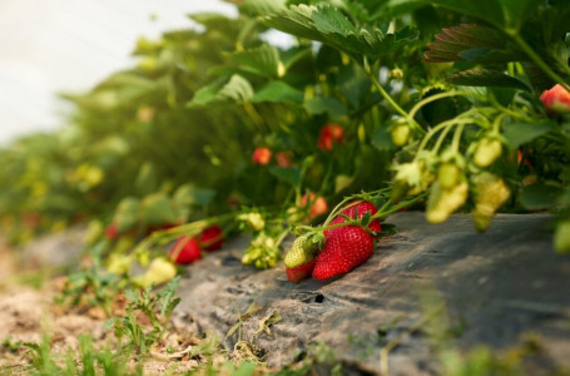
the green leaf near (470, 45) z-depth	393 millimeters
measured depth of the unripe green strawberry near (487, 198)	369 millimeters
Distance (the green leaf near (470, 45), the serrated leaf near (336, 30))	73 millimeters
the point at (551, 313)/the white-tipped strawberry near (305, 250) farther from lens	the white-tipped strawberry near (305, 250)
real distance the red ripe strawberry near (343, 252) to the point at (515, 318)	124 millimeters
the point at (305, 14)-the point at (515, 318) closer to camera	the point at (515, 318)
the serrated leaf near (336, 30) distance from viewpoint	421 millimeters
